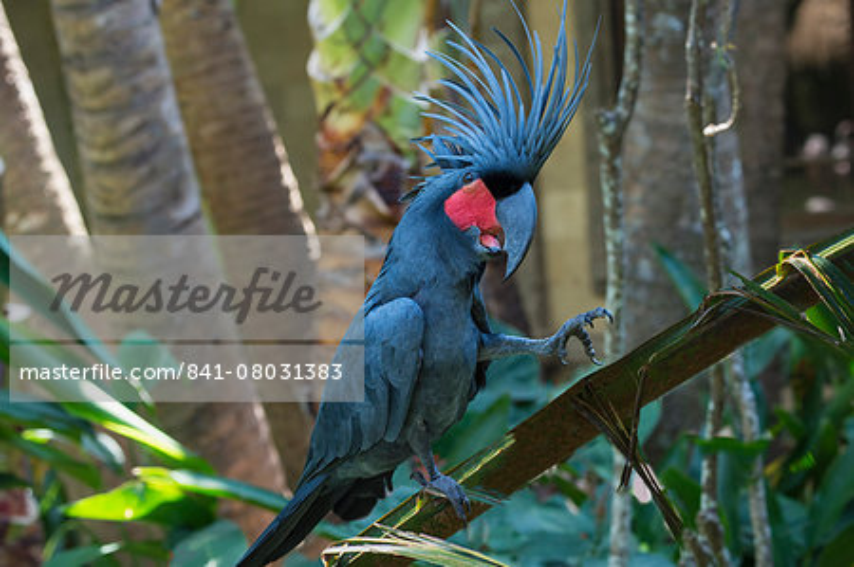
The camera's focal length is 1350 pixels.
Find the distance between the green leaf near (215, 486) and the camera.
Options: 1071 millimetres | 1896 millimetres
1896 millimetres
